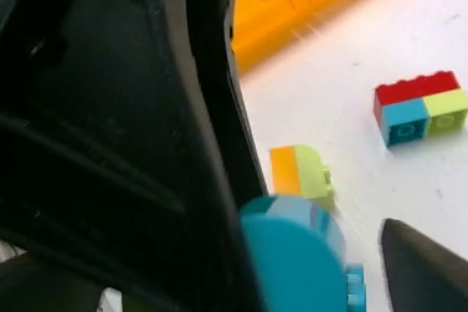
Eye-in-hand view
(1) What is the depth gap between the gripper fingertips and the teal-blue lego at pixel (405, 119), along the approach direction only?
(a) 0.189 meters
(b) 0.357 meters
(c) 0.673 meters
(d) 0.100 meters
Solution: a
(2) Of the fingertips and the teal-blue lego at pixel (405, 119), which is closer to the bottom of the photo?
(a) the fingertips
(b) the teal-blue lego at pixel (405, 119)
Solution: a
